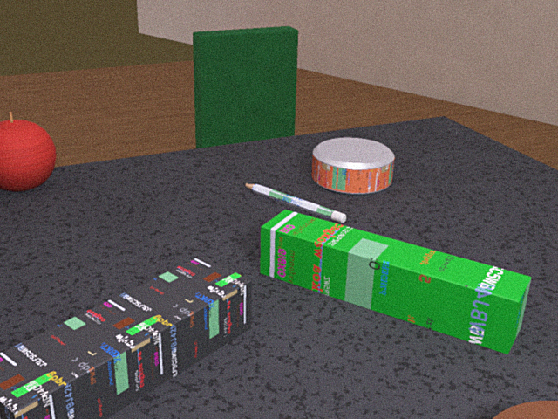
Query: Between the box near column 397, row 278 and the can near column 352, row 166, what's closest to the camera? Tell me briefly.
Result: the box
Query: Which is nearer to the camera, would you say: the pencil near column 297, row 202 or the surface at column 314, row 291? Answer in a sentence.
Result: The nearer one is the surface at column 314, row 291.
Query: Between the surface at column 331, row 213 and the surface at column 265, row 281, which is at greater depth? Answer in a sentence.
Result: The surface at column 331, row 213 is farther.
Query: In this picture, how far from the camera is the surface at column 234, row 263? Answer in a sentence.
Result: It's about 57.7 cm away.
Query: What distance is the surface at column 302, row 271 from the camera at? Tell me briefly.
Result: Around 53.9 cm.
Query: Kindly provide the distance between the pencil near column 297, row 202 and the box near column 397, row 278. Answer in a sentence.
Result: It's about 19.6 cm.
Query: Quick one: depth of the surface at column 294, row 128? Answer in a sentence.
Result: I'd estimate 284.7 cm.
